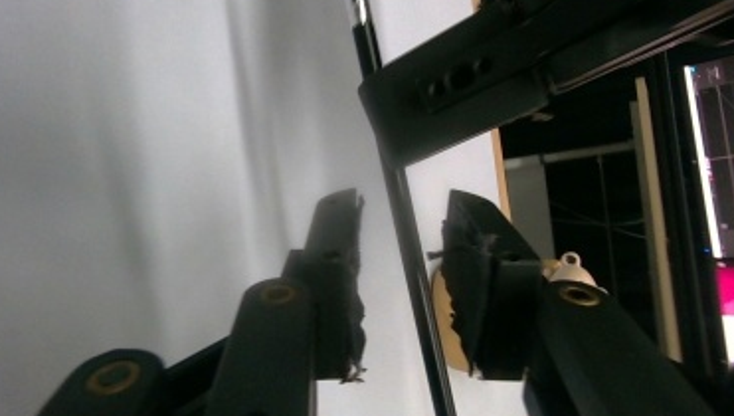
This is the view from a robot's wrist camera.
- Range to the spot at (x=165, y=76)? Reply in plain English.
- It's 151mm away.
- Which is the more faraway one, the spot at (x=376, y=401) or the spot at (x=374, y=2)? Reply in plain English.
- It's the spot at (x=374, y=2).
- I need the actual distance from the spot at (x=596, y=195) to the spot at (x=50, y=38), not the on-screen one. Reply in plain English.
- I get 1822mm.
